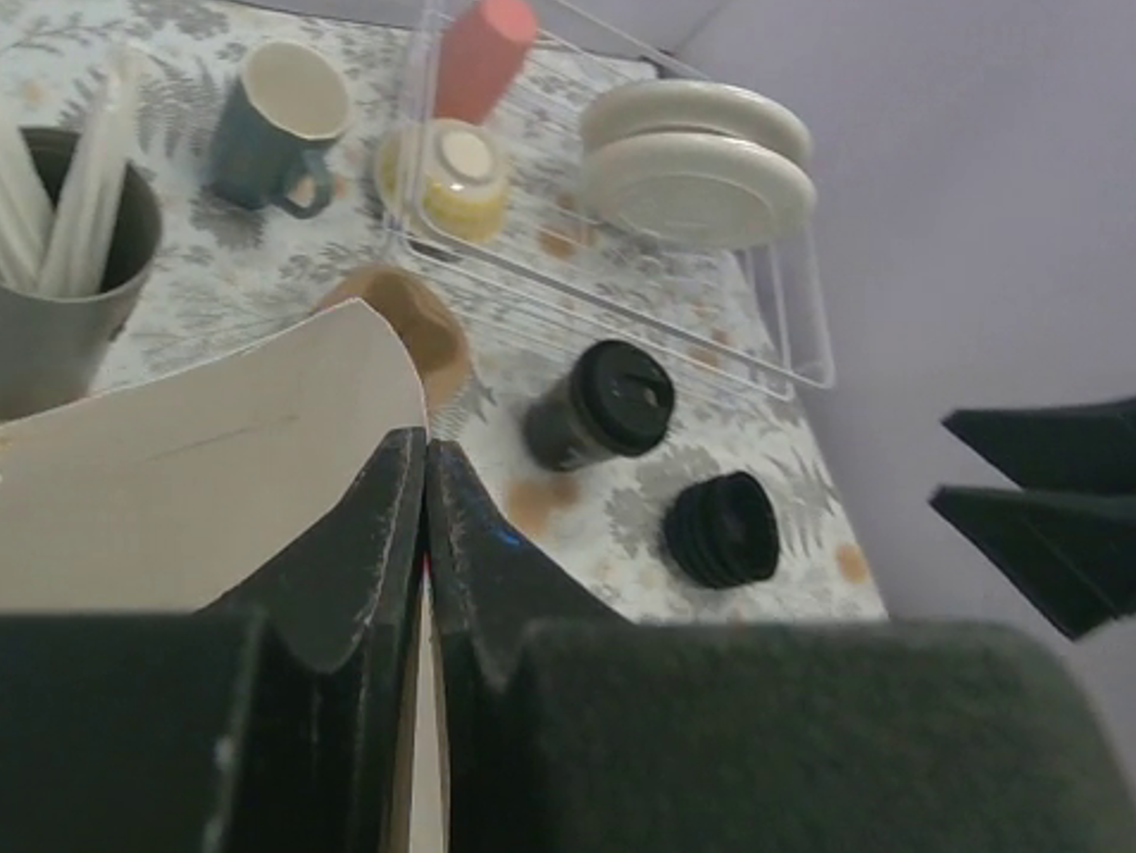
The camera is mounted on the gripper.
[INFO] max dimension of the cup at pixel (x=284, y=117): 0.118 meters
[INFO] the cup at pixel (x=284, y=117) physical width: 0.079 meters
